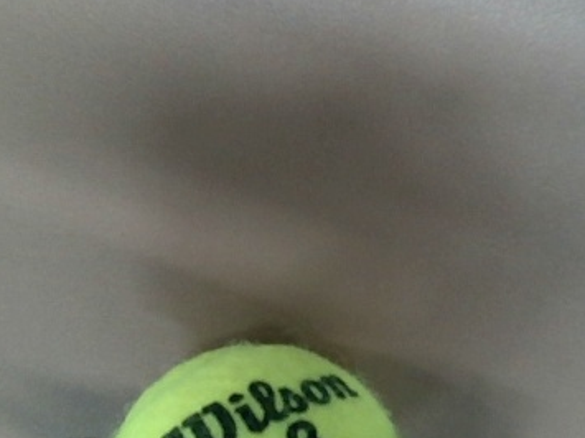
- Is the separation between the point at column 284, row 282 and the camera under 90 millimetres? Format: JSON
- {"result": false}
- What's the depth to the point at column 84, row 27? [mm] Format: JSON
- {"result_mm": 139}
- Could you estimate how far the point at column 256, row 201 is from the camera? [mm] Format: JSON
- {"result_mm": 148}
- Depth reading at the point at column 18, row 0? [mm] Format: JSON
- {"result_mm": 138}
- So how far is the point at column 61, row 71 from the point at column 18, row 0? [mm] Format: JSON
- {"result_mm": 17}
